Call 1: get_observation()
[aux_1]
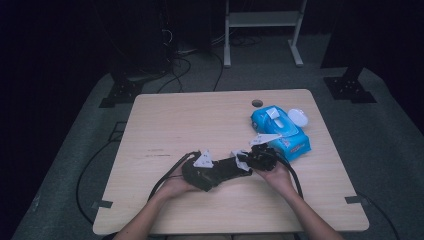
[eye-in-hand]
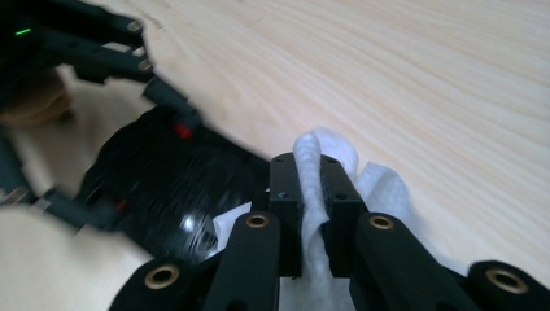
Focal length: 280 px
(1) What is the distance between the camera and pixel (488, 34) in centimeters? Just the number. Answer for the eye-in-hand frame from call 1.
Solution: 21.6
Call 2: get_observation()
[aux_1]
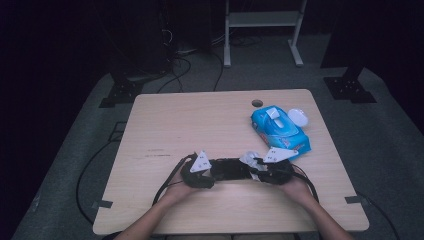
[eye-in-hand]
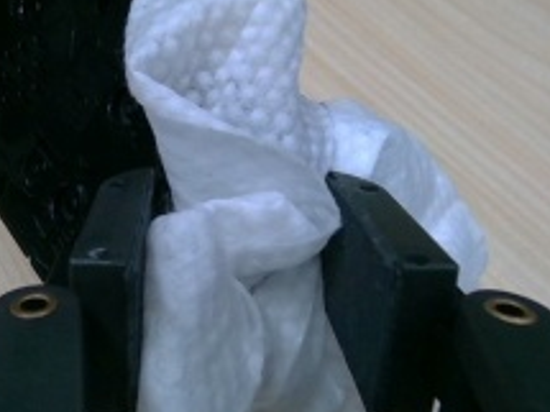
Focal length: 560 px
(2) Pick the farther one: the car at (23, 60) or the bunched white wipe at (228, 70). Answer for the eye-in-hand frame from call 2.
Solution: car
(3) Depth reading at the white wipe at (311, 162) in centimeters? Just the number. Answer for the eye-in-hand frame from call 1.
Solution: 9.7
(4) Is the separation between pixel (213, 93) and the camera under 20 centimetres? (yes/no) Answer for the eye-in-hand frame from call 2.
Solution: yes
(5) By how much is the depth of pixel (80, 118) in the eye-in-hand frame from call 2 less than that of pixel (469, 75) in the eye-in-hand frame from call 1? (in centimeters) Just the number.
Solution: 6.2
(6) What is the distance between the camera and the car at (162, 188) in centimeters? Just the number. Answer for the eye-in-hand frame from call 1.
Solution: 13.7
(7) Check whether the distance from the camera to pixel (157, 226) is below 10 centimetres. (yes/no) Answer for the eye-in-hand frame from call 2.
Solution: yes
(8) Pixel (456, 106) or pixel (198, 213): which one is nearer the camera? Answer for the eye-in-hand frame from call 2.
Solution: pixel (198, 213)
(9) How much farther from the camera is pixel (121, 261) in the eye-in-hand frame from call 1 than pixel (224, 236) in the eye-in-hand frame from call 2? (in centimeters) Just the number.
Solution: 6.5
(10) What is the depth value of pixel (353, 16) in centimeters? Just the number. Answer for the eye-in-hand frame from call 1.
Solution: 25.0
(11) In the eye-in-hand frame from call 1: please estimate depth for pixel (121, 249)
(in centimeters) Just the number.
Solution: 15.4
